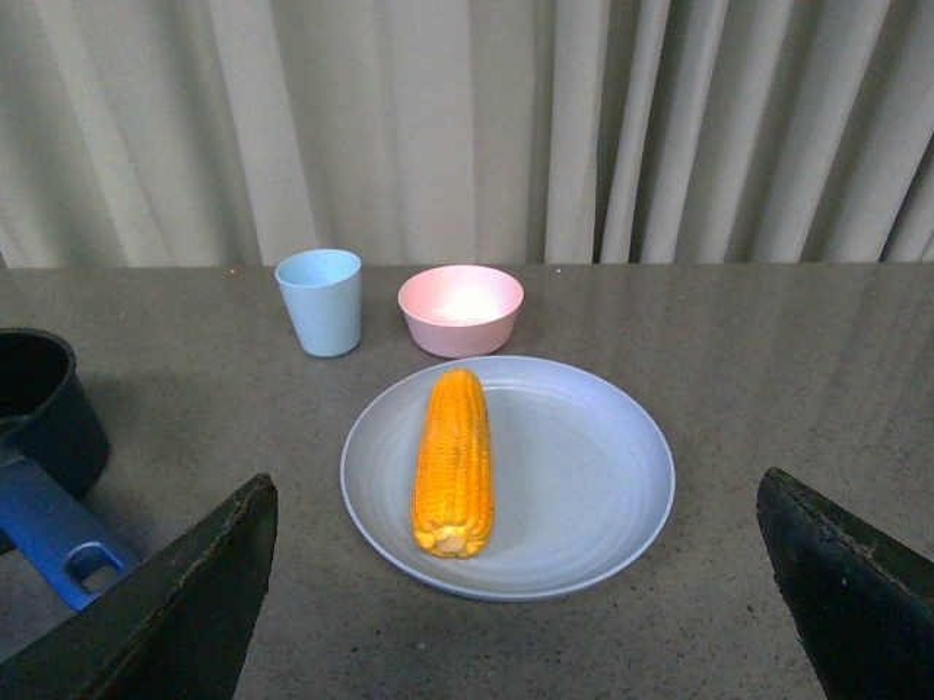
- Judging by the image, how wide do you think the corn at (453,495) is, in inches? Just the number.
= 1.8
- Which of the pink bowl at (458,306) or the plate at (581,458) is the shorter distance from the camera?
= plate
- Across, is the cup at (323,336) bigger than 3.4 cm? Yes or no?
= yes
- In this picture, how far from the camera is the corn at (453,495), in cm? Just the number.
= 34.1
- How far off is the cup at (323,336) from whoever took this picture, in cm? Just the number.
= 52.6
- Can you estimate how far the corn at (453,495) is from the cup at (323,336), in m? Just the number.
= 0.243
